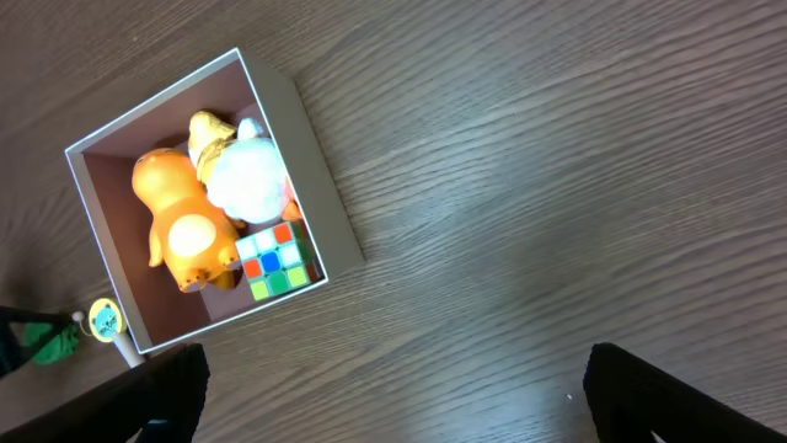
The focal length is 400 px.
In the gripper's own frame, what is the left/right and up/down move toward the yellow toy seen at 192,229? 178 millimetres to the left / 84 millimetres down
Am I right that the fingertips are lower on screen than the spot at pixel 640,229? Yes
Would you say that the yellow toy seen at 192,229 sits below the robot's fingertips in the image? No
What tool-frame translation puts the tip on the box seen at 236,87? 141 millimetres to the left / 30 millimetres up / 305 millimetres forward
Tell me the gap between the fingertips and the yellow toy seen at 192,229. About 316 millimetres
